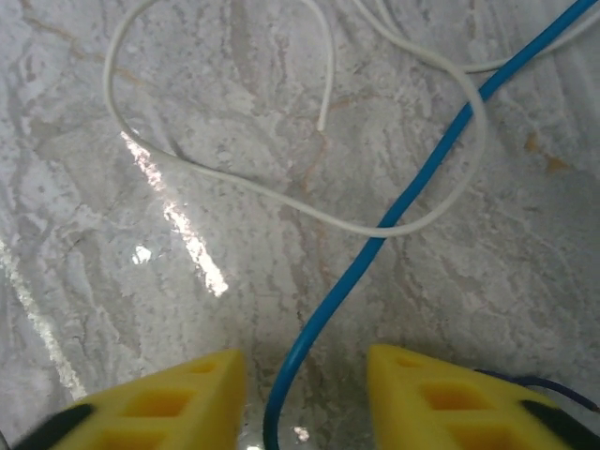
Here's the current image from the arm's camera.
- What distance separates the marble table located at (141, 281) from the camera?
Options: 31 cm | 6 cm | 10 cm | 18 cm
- 10 cm
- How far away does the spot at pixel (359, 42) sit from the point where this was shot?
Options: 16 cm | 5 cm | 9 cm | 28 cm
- 9 cm
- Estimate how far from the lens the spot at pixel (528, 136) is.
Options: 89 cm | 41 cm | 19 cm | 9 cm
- 9 cm
